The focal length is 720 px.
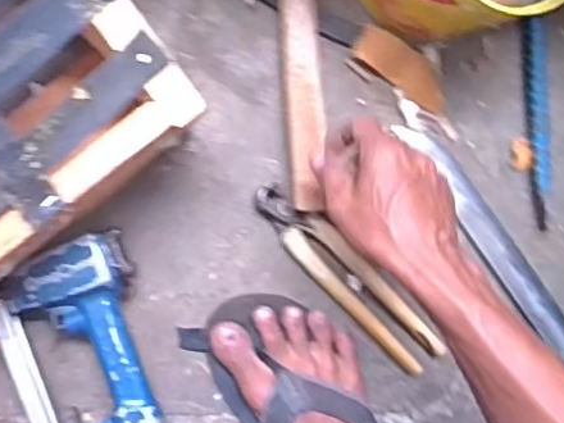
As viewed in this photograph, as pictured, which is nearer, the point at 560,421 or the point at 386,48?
the point at 560,421

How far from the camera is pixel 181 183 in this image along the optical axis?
24.68 inches

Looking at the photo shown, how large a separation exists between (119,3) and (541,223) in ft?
1.405

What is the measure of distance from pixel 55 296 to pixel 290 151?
229 mm

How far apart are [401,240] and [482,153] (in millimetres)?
235

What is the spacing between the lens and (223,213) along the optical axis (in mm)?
636

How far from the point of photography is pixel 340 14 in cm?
64.5

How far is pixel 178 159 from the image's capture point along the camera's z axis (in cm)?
62.3

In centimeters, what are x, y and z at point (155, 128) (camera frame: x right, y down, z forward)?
(-8.6, -5.7, 48.8)

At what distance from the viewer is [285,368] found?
61.9cm

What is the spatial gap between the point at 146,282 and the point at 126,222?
5.7 centimetres

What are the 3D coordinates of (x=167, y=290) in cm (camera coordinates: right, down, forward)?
(-10.2, 7.0, 62.9)

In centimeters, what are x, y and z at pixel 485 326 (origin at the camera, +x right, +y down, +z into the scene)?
(12.2, 7.0, 44.8)

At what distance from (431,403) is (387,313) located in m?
0.095

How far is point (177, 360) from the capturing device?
0.629 metres

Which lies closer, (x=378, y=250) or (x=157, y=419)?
(x=378, y=250)

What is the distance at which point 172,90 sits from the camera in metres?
0.486

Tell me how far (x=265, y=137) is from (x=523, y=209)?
24.6 cm

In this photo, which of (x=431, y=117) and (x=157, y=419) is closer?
(x=157, y=419)

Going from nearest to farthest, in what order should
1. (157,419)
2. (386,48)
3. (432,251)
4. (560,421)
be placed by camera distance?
(560,421) → (432,251) → (157,419) → (386,48)

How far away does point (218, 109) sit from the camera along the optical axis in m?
0.632

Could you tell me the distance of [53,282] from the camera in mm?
563

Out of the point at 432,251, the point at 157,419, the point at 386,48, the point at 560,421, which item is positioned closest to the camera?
the point at 560,421
